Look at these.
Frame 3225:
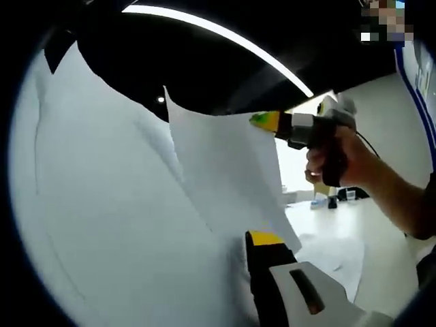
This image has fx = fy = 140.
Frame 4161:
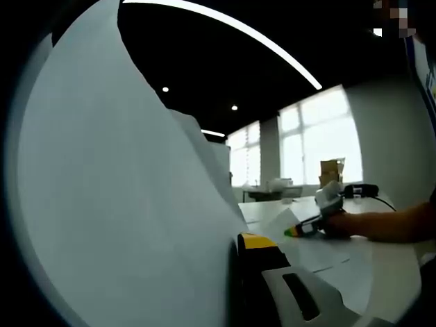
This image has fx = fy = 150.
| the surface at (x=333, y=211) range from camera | 0.289 m. |
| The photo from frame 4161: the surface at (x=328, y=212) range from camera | 0.294 m. |
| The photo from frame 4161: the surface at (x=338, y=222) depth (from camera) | 0.258 m. |
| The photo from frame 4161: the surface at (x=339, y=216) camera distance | 0.267 m. |
